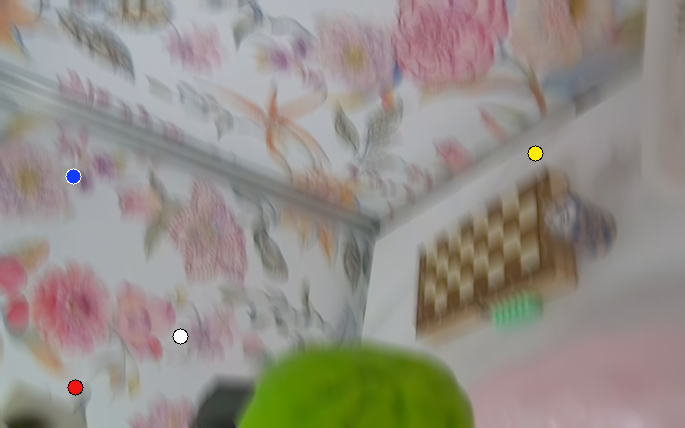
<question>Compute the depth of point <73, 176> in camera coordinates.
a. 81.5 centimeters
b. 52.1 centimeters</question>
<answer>a</answer>
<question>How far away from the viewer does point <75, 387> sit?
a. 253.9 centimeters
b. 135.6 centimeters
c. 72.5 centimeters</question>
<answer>c</answer>
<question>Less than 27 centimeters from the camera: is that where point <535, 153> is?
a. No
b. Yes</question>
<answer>a</answer>
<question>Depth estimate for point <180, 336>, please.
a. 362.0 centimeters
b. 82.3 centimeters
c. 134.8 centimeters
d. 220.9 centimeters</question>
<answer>b</answer>
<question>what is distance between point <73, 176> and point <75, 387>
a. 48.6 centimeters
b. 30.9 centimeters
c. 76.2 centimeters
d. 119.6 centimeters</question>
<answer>b</answer>
